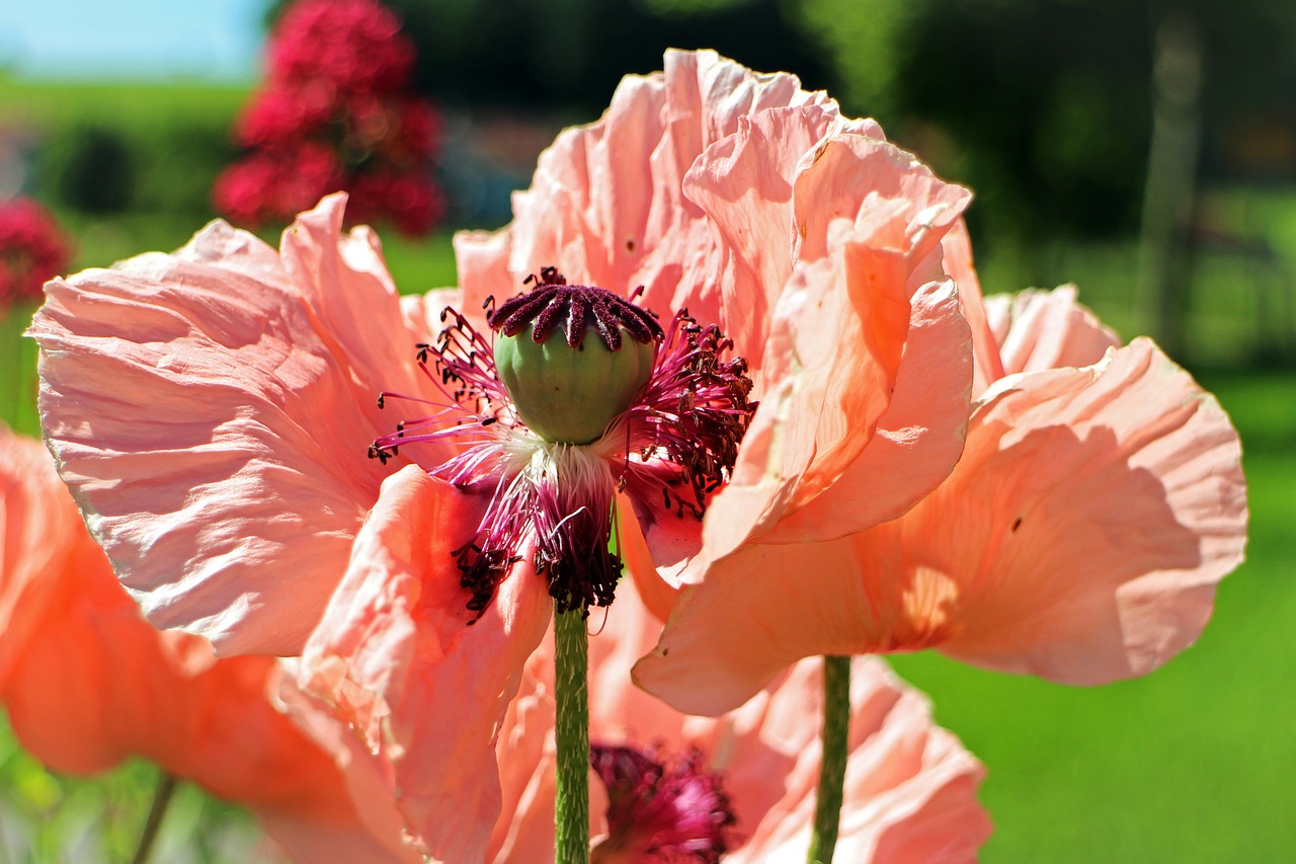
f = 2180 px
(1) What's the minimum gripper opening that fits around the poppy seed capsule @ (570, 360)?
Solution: 2.2 cm
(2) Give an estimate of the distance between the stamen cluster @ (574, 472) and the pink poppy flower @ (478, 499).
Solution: 1.5 cm
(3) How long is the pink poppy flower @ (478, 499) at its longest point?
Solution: 11.8 cm
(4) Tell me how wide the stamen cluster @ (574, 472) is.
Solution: 5.3 cm
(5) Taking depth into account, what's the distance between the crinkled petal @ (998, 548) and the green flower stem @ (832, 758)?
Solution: 3.9 cm
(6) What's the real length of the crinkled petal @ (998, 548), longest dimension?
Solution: 9.3 cm
